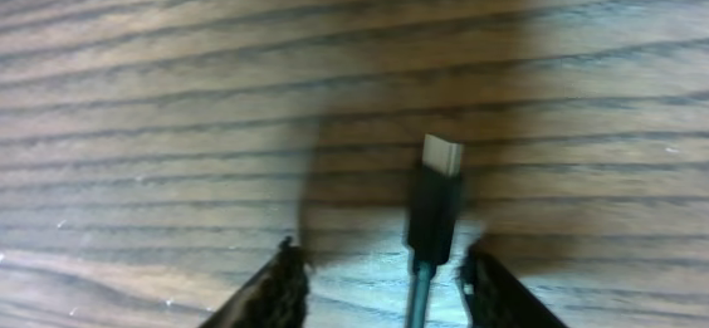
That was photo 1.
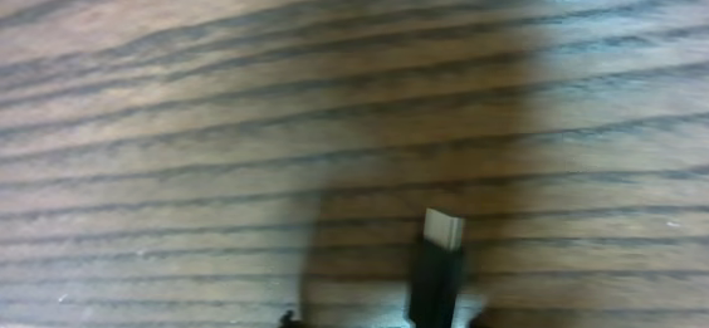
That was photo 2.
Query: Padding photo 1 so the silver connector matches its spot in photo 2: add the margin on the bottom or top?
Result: top
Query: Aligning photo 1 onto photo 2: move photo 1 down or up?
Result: down
